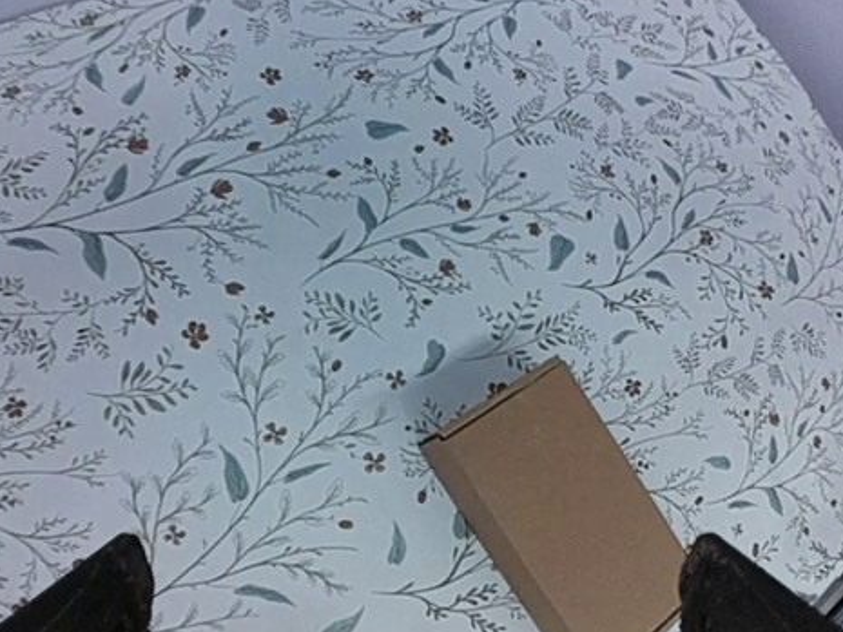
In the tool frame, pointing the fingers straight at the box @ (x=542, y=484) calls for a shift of 2.8in right and 6.4in down.
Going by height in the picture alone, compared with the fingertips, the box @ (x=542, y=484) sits higher.
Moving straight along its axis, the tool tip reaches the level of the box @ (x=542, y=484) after 7.2in.
